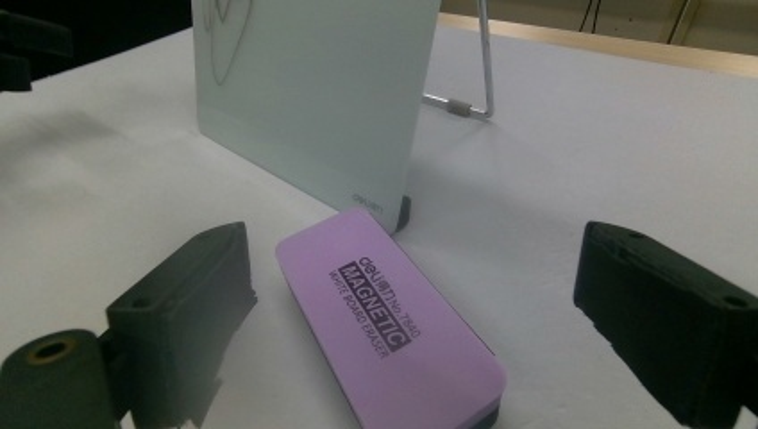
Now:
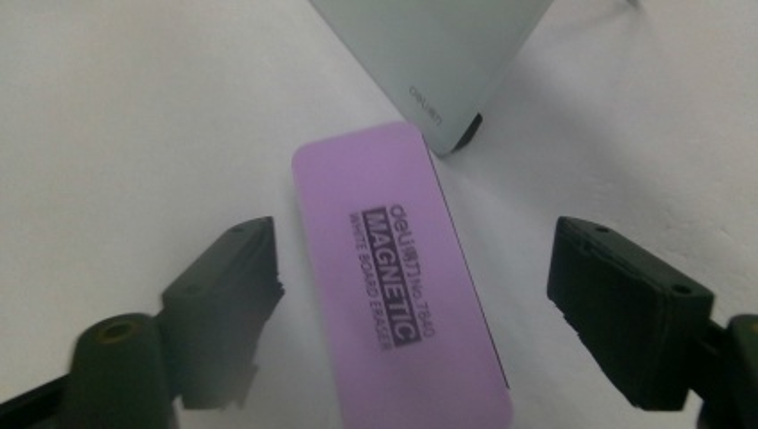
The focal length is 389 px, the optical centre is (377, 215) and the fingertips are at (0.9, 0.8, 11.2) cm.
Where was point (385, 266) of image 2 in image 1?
[366, 299]
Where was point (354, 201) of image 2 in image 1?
[330, 264]
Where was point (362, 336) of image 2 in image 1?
[362, 353]
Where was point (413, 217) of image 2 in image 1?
[379, 262]
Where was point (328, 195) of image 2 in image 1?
[309, 266]
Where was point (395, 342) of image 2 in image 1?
[391, 348]
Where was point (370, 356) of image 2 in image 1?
[373, 365]
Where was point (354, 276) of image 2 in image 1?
[344, 312]
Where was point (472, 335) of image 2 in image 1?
[450, 324]
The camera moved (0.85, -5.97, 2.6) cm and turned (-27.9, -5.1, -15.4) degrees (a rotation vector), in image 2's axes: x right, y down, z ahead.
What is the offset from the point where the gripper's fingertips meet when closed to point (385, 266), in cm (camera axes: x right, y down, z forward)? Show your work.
Match in image 1: (366, 299)
Lens distortion: small
With the camera's turn undone = (366, 299) rotated by (27.9, 5.1, 15.4) degrees = (405, 106)
Shift in y = 106 - 266 = -160 px
Pixels from centre = 106 - 215 = -109 px
Depth = (focal length * move down - pixels from centre * move ahead) / shift = (389 * (-5.97) - (-109) * 2.6) / (-160) = (-2322.33 - (-283.4)) / (-160) = -2038.93 / (-160) = 12.7 cm
Right of the camera = (x - centre x) * depth / focal length = (385 - 377) * 12.7 / 389 = 0.3 cm
Down from the camera = (y - centre y) * depth / focal length = (266 - 215) * 12.7 / 389 = 1.7 cm
Offset = (right, down, depth) - fingertips = (0.3, 1.7, 12.7) - (0.9, 0.8, 11.2) = (-0.6, 0.9, 1.5) cm
Would closing now pinch that exact spot? maybe
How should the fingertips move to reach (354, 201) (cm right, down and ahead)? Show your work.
Match in image 1: (330, 264)
Lens distortion: small
With the camera's turn undone = (330, 264) rotated by (27.9, 5.1, 15.4) degrees = (378, 60)
Shift in y = 60 - 201 = -141 px
Pixels from centre = 60 - 215 = -155 px
Depth = (focal length * move down - pixels from centre * move ahead) / shift = (389 * (-5.97) - (-155) * 2.6) / (-141) = (-2322.33 - (-403)) / (-141) = -1919.33 / (-141) = 13.6 cm
Right of the camera = (x - centre x) * depth / focal length = (354 - 377) * 13.6 / 389 = -0.8 cm
Down from the camera = (y - centre y) * depth / focal length = (201 - 215) * 13.6 / 389 = -0.5 cm
Offset = (right, down, depth) - fingertips = (-0.8, -0.5, 13.6) - (0.9, 0.8, 11.2) = (-1.7, -1.3, 2.4) cm
Would closing now pinch that exact spot? no
